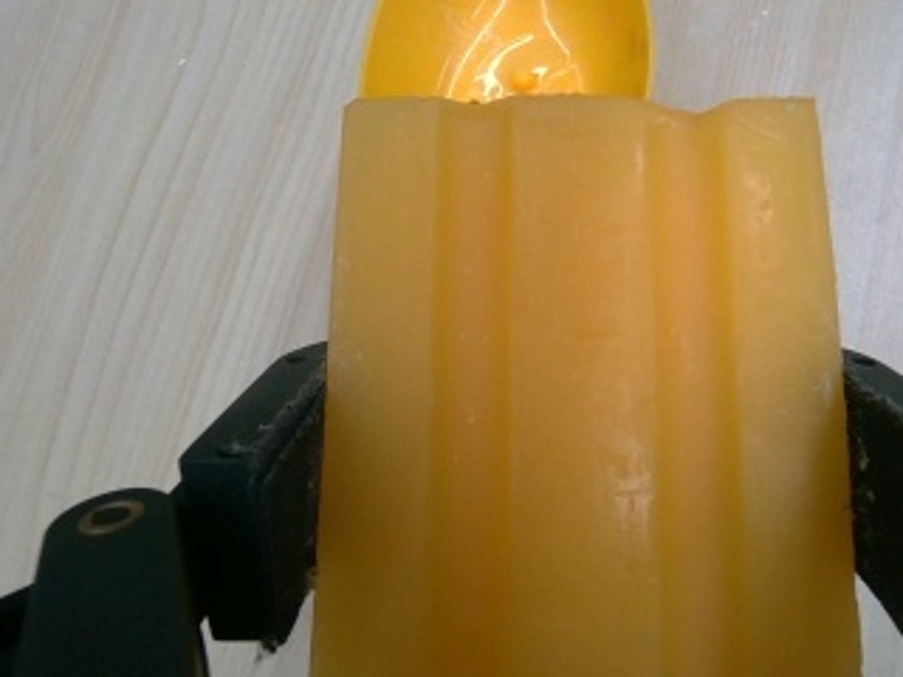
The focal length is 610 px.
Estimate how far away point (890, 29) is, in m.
0.20
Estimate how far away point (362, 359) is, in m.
0.08
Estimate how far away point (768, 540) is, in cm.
7.7
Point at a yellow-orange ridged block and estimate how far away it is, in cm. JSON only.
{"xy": [585, 483], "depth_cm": 7.6}
